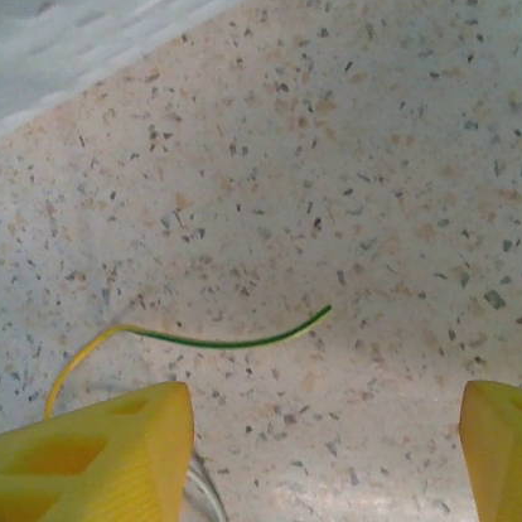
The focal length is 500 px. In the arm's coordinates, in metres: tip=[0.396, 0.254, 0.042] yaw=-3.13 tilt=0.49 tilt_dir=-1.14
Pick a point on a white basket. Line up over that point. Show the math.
White basket: pixel (66, 20)
Going straight down, the gripper lands at: (349, 365)
Gap right in the picture ≈ -0.036 m
Gap up in the picture ≈ 0.067 m
Picture right, in the arm's axes = (cos(yaw), sin(yaw)) = (cos(-3.13), sin(-3.13)) = (-1.000, -0.012)
Picture up, in the arm's axes = (-sin(yaw), cos(yaw)) = (0.012, -1.000)
Move = gap right × picture right + gap up × picture up = -0.036 × (-1.000, -0.012) + 0.067 × (0.012, -1.000) = (0.037, -0.067) m
Goal = tip + move = (0.396, 0.254) + (0.037, -0.067) = (0.433, 0.187) m
Length of the move = √(0.037² + (-0.067)²) = 0.077 m
Lined up already (within 0.02 m)? 0.077 ≥ 0.02, so no
